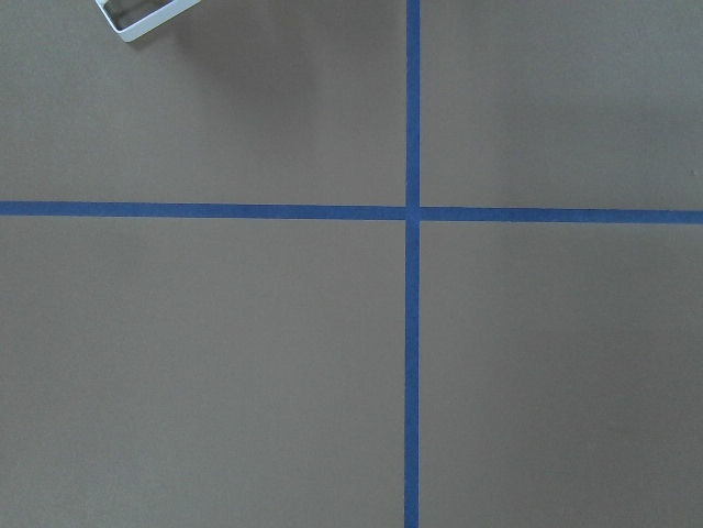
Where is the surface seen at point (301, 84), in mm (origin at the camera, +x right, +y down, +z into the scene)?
(-35, -126, 353)

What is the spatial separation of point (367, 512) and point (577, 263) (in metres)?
0.224

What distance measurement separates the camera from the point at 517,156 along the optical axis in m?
0.357

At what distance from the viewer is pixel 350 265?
35.2 centimetres

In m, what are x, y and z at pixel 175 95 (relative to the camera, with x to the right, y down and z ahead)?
(-0.121, -0.118, 0.350)

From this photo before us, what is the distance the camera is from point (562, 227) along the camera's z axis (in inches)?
14.04

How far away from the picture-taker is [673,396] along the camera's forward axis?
1.167ft

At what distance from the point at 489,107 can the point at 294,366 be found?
0.737 ft

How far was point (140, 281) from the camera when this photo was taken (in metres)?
0.347

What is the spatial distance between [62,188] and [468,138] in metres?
0.280

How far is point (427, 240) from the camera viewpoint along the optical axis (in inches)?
13.92

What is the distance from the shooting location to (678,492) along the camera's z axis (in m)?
0.354

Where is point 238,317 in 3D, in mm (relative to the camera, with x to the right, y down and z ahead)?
(-77, 34, 348)

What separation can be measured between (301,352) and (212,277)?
3.12 inches

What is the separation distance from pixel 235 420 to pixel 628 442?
27.2 cm

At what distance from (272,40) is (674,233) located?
1.023 ft

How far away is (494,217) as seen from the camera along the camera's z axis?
0.355 meters

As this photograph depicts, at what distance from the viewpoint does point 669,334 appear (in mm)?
357
